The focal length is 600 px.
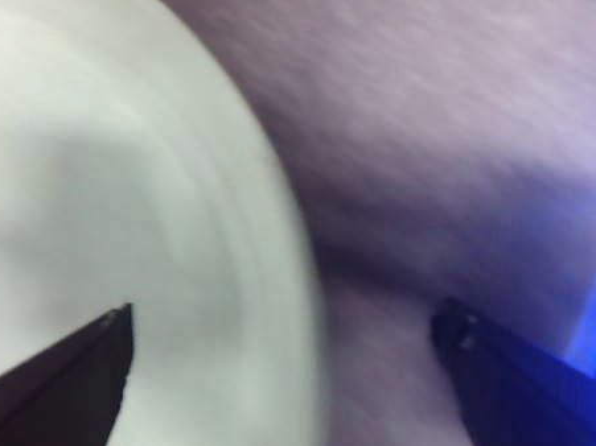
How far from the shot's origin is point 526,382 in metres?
0.097

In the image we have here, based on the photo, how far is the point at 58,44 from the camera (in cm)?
15.1

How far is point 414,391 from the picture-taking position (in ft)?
0.483

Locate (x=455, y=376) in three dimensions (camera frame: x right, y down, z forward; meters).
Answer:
(0.032, 0.031, 0.125)

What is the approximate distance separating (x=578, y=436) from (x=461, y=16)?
8.6cm

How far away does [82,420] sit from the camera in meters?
0.105

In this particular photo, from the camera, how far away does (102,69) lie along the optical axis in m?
0.149

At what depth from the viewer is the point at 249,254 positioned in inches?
5.80

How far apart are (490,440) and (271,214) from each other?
0.065 metres

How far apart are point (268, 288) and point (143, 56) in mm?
65

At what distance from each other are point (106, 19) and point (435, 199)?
9.1 centimetres

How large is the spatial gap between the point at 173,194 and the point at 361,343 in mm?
59

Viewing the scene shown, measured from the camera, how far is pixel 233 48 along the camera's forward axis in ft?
0.476

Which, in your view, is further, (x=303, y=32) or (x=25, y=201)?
(x=25, y=201)

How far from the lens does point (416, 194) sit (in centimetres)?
13.8

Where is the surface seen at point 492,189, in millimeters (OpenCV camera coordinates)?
(43, -7, 133)

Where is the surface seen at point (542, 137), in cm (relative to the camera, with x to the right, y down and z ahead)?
(5.2, -1.8, 12.8)

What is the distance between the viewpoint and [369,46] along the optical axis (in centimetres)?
13.6

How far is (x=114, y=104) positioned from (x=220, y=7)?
3.6 cm

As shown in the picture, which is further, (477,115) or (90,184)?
(90,184)
